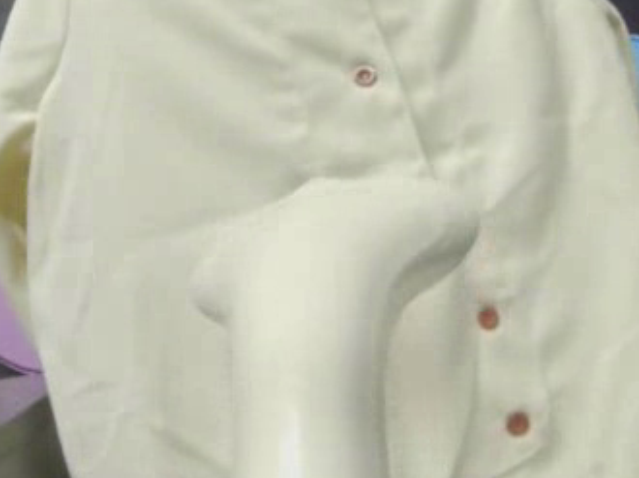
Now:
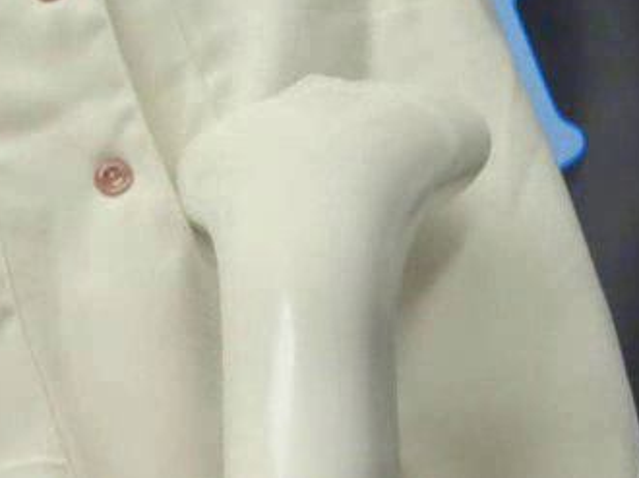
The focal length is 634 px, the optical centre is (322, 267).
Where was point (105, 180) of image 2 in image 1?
hidden
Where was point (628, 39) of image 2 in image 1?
out of view
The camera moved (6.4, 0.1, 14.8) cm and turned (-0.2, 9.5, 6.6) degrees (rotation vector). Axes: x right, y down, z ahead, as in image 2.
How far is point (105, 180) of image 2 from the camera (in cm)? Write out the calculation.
Same point in image 1: hidden, so can't triangulate
Depth by eye ≈ 22.5 cm
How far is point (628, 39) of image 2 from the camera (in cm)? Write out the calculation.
Same point in image 1: out of view, so can't triangulate
Depth by eye ≈ 67.9 cm
